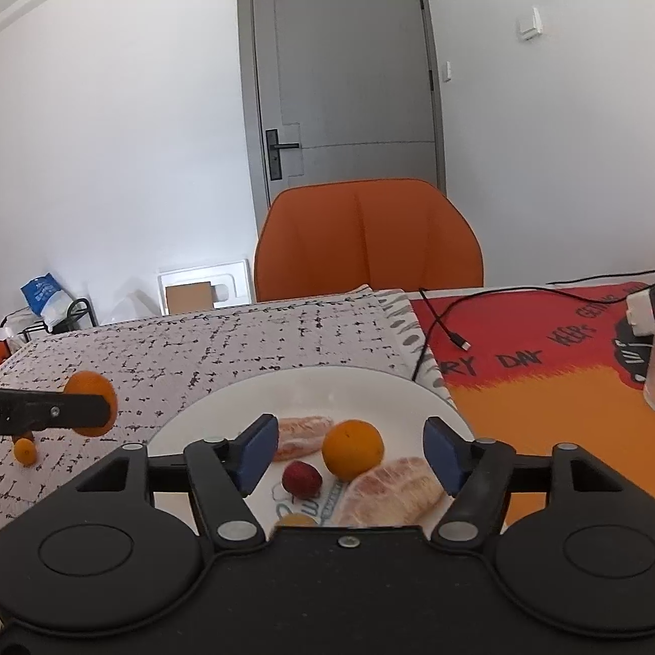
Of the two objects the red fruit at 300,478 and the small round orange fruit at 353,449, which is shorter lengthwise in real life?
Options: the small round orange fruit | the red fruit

the red fruit

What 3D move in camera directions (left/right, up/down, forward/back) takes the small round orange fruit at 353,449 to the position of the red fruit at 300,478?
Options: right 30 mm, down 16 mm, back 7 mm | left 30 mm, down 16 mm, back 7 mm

left 30 mm, down 16 mm, back 7 mm

